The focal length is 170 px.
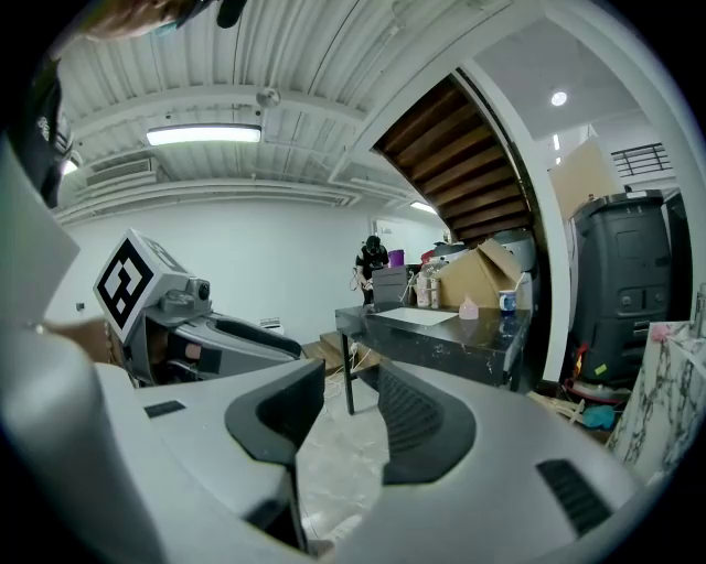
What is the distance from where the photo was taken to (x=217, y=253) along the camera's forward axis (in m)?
2.094

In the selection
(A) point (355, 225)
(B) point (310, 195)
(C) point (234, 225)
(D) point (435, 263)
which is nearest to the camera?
(D) point (435, 263)

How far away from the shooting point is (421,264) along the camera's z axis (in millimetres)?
1344

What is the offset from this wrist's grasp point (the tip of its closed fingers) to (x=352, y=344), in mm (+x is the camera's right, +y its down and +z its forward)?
(-16, 829, 2000)

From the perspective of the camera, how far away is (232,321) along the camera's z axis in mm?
163

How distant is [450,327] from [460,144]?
2083 millimetres

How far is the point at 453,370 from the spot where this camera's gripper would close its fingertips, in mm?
469

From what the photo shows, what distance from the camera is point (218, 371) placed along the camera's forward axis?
3.46 inches

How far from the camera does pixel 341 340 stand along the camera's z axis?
113.2 cm

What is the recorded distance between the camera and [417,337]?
1.731 ft

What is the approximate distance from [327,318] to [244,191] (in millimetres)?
2452

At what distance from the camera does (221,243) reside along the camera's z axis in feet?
6.976

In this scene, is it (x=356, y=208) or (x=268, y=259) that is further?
(x=356, y=208)

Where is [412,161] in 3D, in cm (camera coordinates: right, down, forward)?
(77.6, -156.3, 190.4)

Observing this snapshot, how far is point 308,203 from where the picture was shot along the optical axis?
2.835 metres

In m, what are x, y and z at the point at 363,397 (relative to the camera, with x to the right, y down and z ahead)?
(0.084, 1.088, 1.321)

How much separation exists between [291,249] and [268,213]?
73.8 centimetres

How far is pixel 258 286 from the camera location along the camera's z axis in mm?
2364

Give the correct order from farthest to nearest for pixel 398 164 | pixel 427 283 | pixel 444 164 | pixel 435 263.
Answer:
pixel 398 164, pixel 444 164, pixel 435 263, pixel 427 283

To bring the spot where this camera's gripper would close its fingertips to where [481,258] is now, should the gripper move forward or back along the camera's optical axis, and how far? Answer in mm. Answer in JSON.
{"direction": "forward", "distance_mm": 589}

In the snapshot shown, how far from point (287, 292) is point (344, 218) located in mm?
1766

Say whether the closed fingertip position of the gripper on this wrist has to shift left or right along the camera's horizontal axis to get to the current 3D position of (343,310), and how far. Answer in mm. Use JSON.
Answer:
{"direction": "left", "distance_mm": 66}

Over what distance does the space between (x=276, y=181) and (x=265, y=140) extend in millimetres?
739

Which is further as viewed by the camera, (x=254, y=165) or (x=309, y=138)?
(x=254, y=165)

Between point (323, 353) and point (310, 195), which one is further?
point (310, 195)

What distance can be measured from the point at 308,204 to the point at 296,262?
1109mm

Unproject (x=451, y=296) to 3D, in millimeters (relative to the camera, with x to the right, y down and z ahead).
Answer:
(573, 114, 894)
